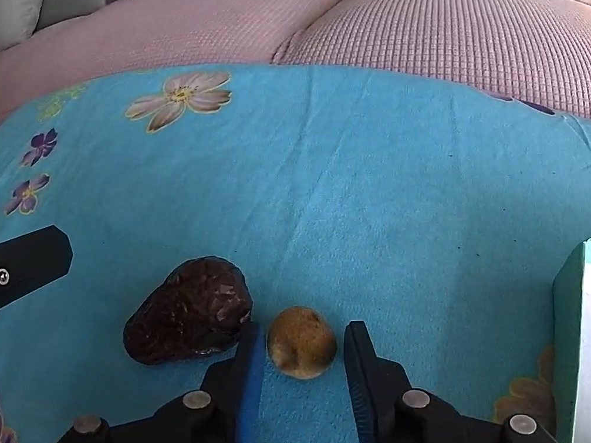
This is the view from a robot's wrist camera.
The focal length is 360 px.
**Hey, can you tell me if the small round tan fruit at 302,349 is narrower than 10 mm? Write 1 for yes and 0 for no.**
0

**Holding the camera still, in which sideways direction must the teal-rimmed white tray at 566,305 be moved to be centred in the image?**
left

**which direction does the large dark wrinkled date need to be dragged to reach the small round tan fruit at 302,349, right or left?**
right

